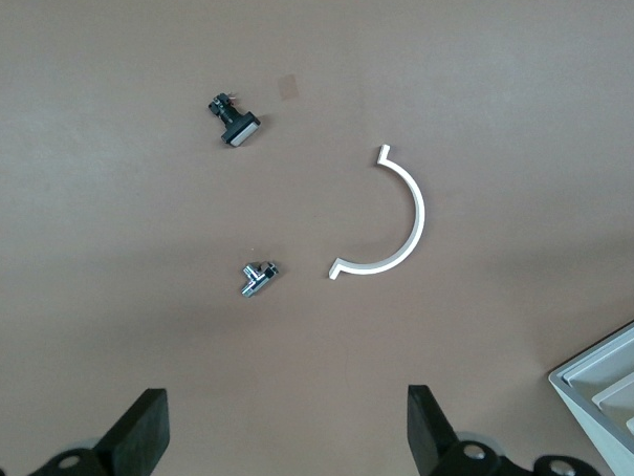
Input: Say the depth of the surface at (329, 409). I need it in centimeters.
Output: It's roughly 62.1 centimeters from the lens.
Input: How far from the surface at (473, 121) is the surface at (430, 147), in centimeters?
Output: I get 6.5 centimeters.
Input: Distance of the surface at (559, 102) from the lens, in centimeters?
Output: About 53.4 centimeters from the camera.
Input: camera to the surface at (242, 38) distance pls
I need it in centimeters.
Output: About 52.3 centimeters.
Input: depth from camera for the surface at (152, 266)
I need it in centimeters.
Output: 58.0 centimeters.
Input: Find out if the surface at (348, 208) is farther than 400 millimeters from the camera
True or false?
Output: True
